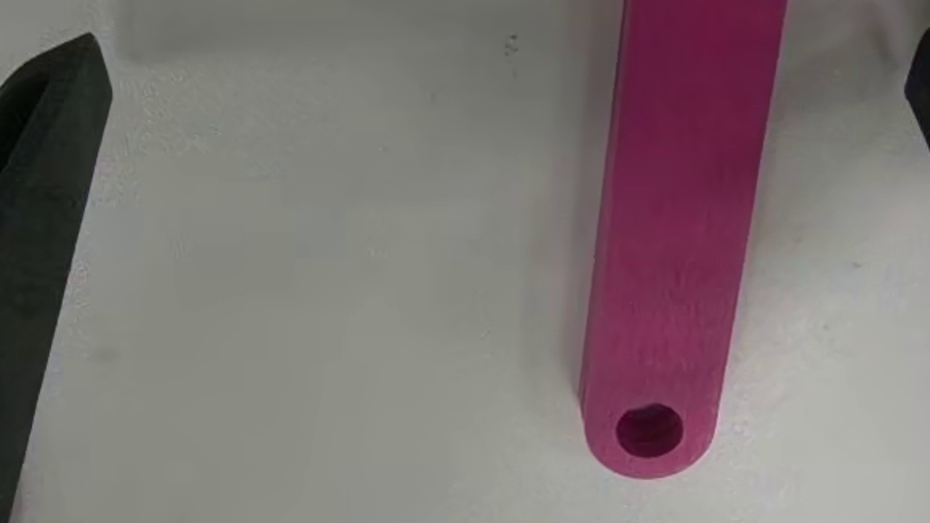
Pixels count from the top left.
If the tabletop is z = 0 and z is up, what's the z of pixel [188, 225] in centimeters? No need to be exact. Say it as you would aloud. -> zero centimetres
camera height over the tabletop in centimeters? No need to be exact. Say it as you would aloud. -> twelve centimetres
